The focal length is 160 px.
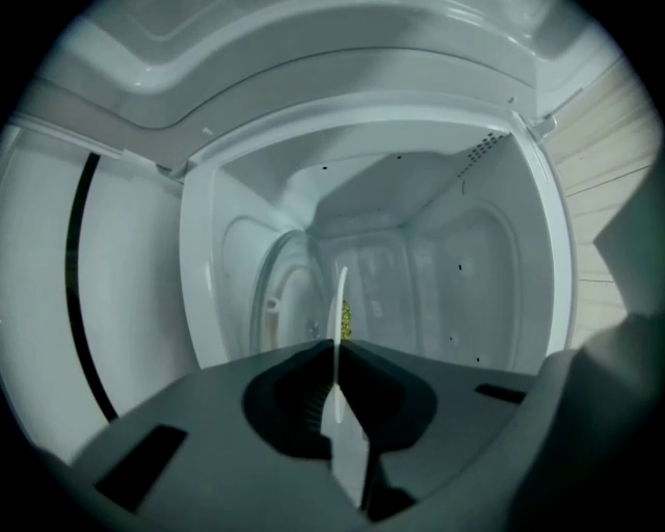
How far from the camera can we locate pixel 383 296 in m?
0.28

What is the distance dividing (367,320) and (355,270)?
0.10 metres

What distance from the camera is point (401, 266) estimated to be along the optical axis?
27.6cm

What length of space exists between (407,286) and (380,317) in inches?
3.08

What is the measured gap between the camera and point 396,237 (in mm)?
272

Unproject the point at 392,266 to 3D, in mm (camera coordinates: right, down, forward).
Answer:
(107, 6, 278)

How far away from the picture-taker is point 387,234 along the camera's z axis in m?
0.27

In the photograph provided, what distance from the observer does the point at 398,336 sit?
0.925 ft

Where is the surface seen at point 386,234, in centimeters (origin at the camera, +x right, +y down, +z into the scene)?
(9.4, -5.3, 27.3)

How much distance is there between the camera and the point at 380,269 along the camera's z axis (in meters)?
0.28

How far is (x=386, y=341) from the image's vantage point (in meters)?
0.28

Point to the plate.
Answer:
[340, 312]

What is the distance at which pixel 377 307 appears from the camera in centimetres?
28.3
